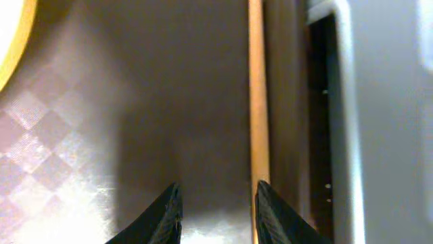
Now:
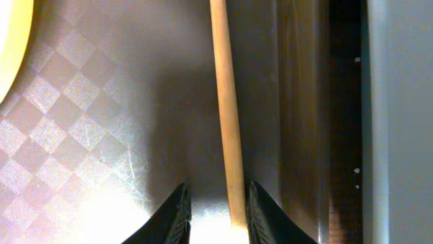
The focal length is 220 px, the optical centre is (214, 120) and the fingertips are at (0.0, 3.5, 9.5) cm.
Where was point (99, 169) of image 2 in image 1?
[84, 189]
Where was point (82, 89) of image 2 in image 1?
[74, 106]
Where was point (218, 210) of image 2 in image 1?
[207, 229]
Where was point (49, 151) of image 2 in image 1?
[27, 171]
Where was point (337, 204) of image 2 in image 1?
[313, 217]
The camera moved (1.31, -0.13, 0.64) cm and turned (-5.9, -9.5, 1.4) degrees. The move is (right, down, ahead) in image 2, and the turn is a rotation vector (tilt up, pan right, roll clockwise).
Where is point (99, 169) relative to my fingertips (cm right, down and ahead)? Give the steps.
Match in image 1: (84, 189)
Lens distortion: small
With the camera's turn undone = (84, 189) rotated by (5.9, 9.5, -1.4) degrees = (133, 163)
Parallax in x = 133 - 99 = 34 px
Pixels from centre = 133 - 214 = -81 px
Depth = (focal length · move right - pixels from centre · move ahead) / parallax = (220 · 1.31 - (-81) · 0.64) / 34 = (288.2 - (-51.84)) / 34 = 340.04 / 34 = 10.0 cm
Right of the camera = (x - centre x) · depth / focal length = (99 - 214) · 10.0 / 220 = -5.2 cm
Down from the camera = (y - centre y) · depth / focal length = (169 - 120) · 10.0 / 220 = 2.2 cm
Offset = (right, down, depth) - fingertips = (-5.2, 2.2, 10.0) - (0.0, 3.5, 9.5) = (-5.2, -1.3, 0.5) cm
Between the fingers? no
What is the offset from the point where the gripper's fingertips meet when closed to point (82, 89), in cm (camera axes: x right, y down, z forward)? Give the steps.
Match in image 1: (74, 106)
Lens distortion: small
With the camera's turn undone = (74, 106) rotated by (5.9, 9.5, -1.4) degrees = (119, 88)
Parallax in x = 119 - 82 = 37 px
Pixels from centre = 119 - 214 = -95 px
Depth = (focal length · move right - pixels from centre · move ahead) / parallax = (220 · 1.31 - (-95) · 0.64) / 37 = (288.2 - (-60.8)) / 37 = 349 / 37 = 9.4 cm
Right of the camera = (x - centre x) · depth / focal length = (82 - 214) · 9.4 / 220 = -5.6 cm
Down from the camera = (y - centre y) · depth / focal length = (89 - 120) · 9.4 / 220 = -1.3 cm
Offset = (right, down, depth) - fingertips = (-5.6, -1.3, 9.4) - (0.0, 3.5, 9.5) = (-5.6, -4.8, -0.1) cm
Between the fingers? no
